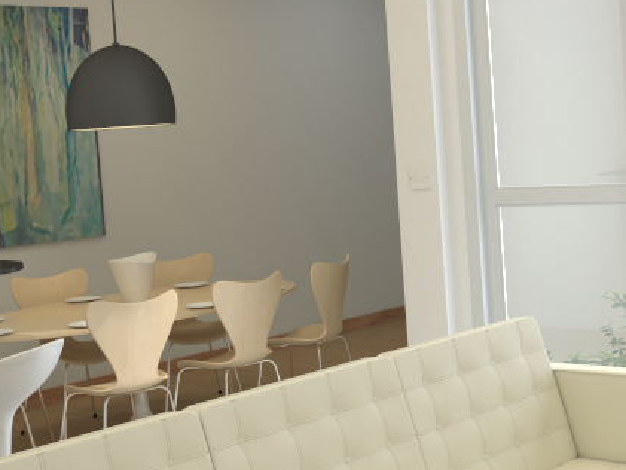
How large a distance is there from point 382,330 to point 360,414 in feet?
22.5

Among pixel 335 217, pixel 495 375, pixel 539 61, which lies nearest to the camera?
pixel 495 375

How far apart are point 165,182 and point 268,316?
2.62 metres

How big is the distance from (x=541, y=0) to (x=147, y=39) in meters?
3.76

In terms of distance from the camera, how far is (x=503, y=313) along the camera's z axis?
6.39 meters

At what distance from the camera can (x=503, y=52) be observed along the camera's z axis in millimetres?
6242

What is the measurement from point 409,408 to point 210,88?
599 cm

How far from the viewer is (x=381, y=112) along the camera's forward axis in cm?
1101

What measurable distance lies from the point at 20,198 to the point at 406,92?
299 cm

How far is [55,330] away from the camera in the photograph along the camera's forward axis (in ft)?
21.3

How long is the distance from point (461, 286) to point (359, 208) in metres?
4.36

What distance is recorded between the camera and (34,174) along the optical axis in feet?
27.5

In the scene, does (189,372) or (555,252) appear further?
(189,372)

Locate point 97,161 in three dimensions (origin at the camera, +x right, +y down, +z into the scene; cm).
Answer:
(-143, -49, 876)

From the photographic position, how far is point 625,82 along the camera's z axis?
5.83m

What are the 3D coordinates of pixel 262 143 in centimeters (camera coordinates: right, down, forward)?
(-38, -69, 995)

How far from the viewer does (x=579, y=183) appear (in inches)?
238

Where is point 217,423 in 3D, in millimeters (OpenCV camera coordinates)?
(-240, 474, 3341)

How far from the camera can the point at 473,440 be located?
4.03 metres

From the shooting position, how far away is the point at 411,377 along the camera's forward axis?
392cm

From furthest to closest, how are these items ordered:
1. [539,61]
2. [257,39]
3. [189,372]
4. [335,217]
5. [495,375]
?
1. [335,217]
2. [257,39]
3. [189,372]
4. [539,61]
5. [495,375]

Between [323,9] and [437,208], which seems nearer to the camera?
[437,208]
